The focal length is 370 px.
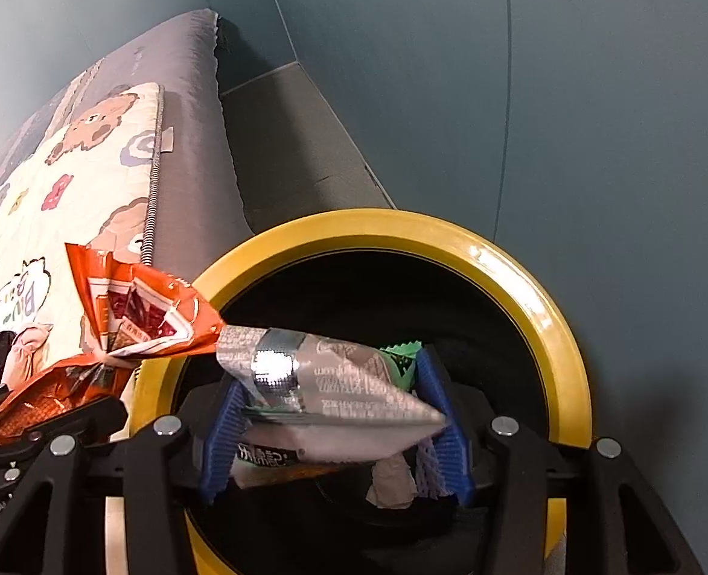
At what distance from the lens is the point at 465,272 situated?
0.740ft

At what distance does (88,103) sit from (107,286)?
3.452ft

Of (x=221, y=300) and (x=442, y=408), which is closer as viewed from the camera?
(x=442, y=408)

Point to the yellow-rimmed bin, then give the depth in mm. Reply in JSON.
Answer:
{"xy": [547, 314], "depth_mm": 188}

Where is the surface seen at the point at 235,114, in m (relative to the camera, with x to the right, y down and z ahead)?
(-0.494, -0.719, 1.377)

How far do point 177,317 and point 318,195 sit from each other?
0.924 metres

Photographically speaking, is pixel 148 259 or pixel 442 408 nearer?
pixel 442 408

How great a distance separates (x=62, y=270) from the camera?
0.344m

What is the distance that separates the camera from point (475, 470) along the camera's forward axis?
0.228 ft

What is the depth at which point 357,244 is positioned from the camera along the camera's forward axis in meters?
0.249

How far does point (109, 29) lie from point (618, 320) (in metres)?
1.834

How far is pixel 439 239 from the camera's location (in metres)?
0.228

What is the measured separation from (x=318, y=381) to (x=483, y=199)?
387mm

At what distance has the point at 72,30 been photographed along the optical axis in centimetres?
93.1

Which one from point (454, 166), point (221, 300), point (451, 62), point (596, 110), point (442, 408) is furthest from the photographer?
point (454, 166)

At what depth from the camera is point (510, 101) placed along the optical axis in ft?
0.880

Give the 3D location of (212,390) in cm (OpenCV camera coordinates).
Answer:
(-3.8, 2.9, 9.4)

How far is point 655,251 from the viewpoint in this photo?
0.179 meters

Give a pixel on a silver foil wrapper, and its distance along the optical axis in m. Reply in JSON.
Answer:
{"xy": [329, 381], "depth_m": 0.092}
